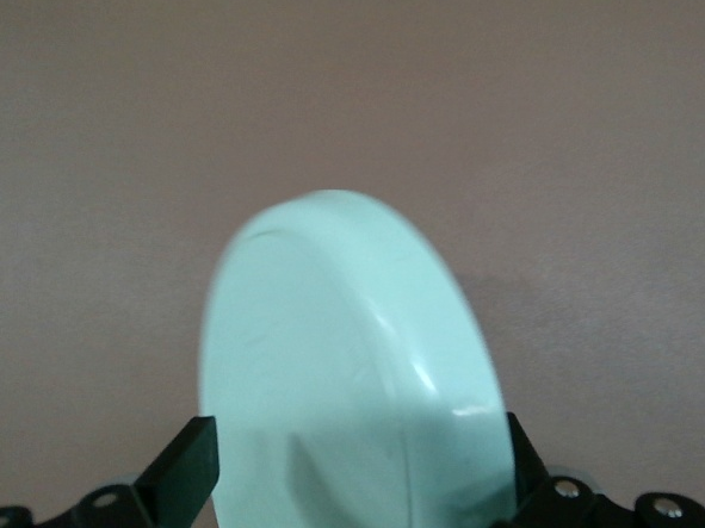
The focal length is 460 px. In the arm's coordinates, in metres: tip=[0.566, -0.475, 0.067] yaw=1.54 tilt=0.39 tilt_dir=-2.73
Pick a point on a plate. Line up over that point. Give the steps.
Plate: pixel (348, 385)
Spot straight below the gripper: (356, 421)
Error right in the image ≈ 0.005 m
Error up in the image ≈ 0.013 m
Image right, in the arm's axes = (cos(yaw), sin(yaw)) = (cos(1.54), sin(1.54)) = (0.031, 1.000)
Image up, in the arm's axes = (-sin(yaw), cos(yaw)) = (-1.000, 0.031)
Move = error right × image right + error up × image up = 0.005 × (0.031, 1.000) + 0.013 × (-1.000, 0.031) = (-0.013, 0.005) m
Target = tip + move = (0.566, -0.475) + (-0.013, 0.005) = (0.553, -0.470) m
Distance to move = √((-0.013)² + 0.005²) = 0.014 m
Lined up already (within 0.02 m)? 0.014 < 0.02, so yes
